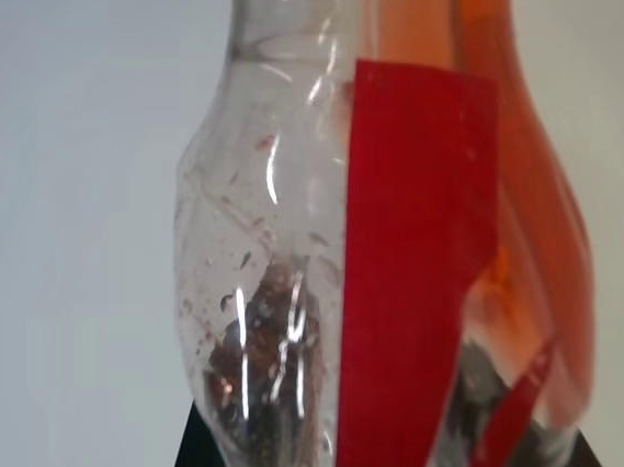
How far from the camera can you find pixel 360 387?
2.71 inches

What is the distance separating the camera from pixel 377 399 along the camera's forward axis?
6.7cm

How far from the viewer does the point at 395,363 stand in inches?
3.17

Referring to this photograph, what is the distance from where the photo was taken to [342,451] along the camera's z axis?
57mm

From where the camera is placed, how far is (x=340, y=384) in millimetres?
68

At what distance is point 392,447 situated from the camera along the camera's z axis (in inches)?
2.29

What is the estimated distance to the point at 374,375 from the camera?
7.3 centimetres

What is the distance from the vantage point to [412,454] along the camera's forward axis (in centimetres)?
5.7

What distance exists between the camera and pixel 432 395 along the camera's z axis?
6.5 cm
